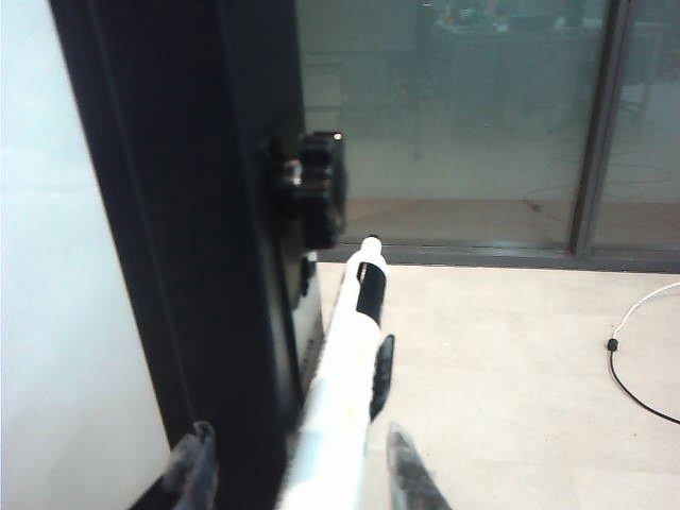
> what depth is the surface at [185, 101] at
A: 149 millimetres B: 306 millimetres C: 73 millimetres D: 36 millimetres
C
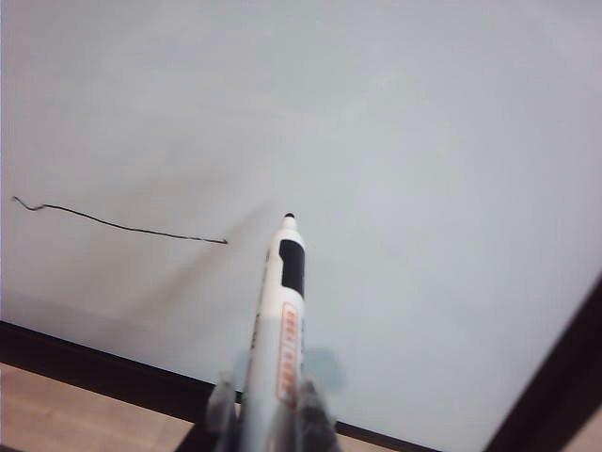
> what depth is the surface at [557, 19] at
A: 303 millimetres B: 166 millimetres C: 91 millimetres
B
